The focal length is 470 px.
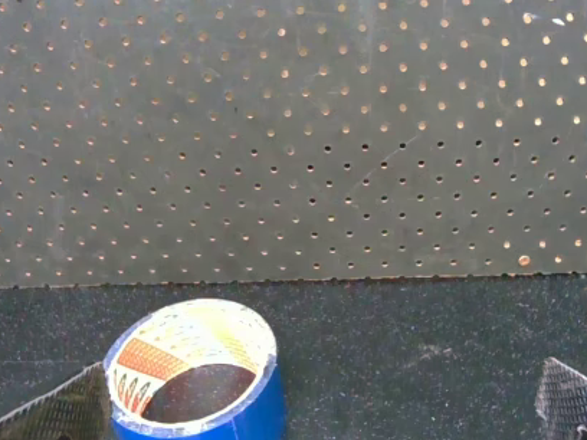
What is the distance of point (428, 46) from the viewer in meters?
0.294

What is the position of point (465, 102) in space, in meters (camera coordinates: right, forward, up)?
(0.113, 0.304, 0.077)

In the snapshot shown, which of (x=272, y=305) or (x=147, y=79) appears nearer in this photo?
(x=147, y=79)

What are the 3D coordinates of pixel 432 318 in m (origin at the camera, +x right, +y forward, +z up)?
(0.096, 0.319, -0.068)

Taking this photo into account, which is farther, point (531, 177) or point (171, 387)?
point (531, 177)

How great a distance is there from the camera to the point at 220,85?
32.0 centimetres

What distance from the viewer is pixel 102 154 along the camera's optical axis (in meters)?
0.349

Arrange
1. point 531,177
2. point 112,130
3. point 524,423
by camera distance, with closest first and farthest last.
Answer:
point 524,423
point 531,177
point 112,130

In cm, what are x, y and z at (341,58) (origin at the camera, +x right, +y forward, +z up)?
(3.2, 30.4, 10.5)

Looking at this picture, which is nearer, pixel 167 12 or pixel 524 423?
pixel 524 423

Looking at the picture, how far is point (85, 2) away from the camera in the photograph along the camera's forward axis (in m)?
0.312

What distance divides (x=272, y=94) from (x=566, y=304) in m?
0.249

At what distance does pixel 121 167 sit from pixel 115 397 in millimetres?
173

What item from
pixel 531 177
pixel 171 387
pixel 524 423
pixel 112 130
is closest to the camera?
pixel 524 423

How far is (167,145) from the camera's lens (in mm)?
341

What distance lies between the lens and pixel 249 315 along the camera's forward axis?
266mm

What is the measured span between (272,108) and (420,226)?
0.135m

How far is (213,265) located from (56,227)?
12.5 cm

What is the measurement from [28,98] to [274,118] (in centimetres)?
17.3

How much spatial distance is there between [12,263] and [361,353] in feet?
0.953

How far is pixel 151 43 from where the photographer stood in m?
0.316

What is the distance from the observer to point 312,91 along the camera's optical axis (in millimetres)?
314

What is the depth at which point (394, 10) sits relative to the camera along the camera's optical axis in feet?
0.949
